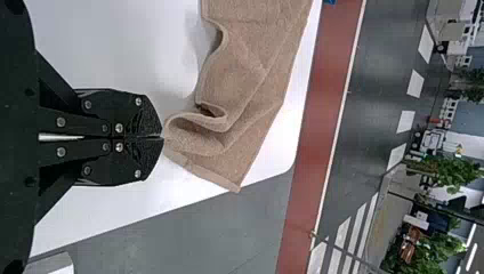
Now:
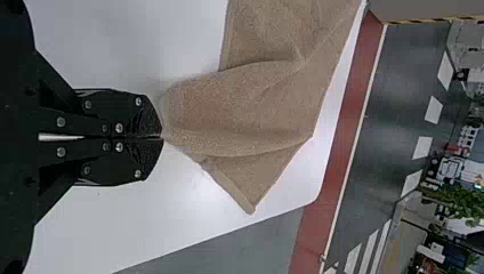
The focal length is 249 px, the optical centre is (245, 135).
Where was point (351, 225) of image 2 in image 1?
[339, 200]
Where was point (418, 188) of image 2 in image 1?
[403, 161]
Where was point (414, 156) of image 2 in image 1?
[398, 131]
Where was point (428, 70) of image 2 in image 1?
[409, 43]
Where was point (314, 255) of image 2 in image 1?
[304, 231]
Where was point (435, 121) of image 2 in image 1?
[417, 95]
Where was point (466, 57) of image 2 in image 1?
[445, 30]
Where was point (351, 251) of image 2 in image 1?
[340, 225]
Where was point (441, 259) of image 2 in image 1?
[425, 226]
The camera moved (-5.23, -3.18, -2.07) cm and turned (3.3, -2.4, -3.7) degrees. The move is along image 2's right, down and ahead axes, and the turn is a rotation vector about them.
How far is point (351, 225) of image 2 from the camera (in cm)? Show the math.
Same point in image 1: (339, 200)
Lens distortion: small
Without the rotation = (339, 200) rotated by (-3.3, 2.4, 3.7) degrees = (348, 223)
Disparity in x = 348 - 351 = -3 px, too small to triangulate
Estimated depth ≈ 366.6 cm
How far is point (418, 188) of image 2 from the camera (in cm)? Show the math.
Same point in image 1: (403, 161)
Lens distortion: small
Without the rotation = (403, 161) rotated by (-3.3, 2.4, 3.7) degrees = (417, 187)
Disparity in x = 417 - 418 = -1 px, too small to triangulate
Estimated depth ≈ 736.2 cm
